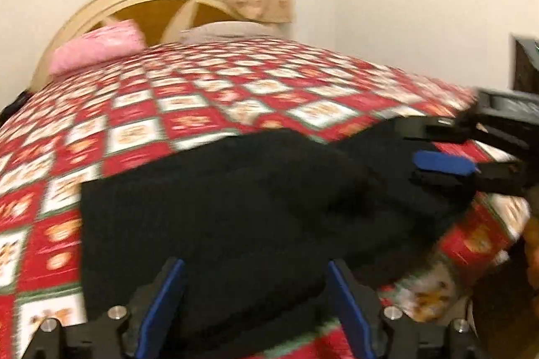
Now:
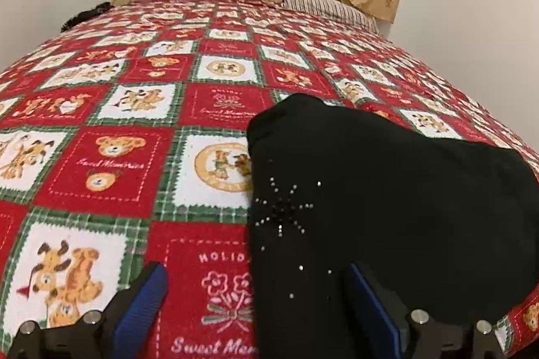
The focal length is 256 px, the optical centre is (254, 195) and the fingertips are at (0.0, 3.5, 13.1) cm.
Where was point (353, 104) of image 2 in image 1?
[245, 125]
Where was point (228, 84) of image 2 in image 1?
[136, 149]
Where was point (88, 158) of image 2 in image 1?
[46, 246]
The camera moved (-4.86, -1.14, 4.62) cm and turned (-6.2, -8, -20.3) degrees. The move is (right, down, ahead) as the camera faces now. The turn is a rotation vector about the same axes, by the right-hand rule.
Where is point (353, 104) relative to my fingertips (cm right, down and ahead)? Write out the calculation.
In image 1: (245, 125)
Lens distortion: too large to triangulate
Estimated depth ≈ 29.2 cm
Right of the camera ≈ 12.5 cm
Down from the camera ≈ -11.6 cm
Offset = (right, down, depth) - fingertips = (12.5, -11.6, 29.2) - (0.0, 3.5, 13.1) = (12.5, -15.1, 16.1) cm
If I closed now, would that point be between the fingertips? no
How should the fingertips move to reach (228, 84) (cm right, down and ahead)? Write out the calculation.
In image 1: (136, 149)
Lens distortion: too large to triangulate
Estimated depth ≈ 27.3 cm
Right of the camera ≈ -2.9 cm
Down from the camera ≈ -12.8 cm
Offset = (right, down, depth) - fingertips = (-2.9, -12.8, 27.3) - (0.0, 3.5, 13.1) = (-2.9, -16.3, 14.2) cm
If I closed now, would that point be between the fingertips? no
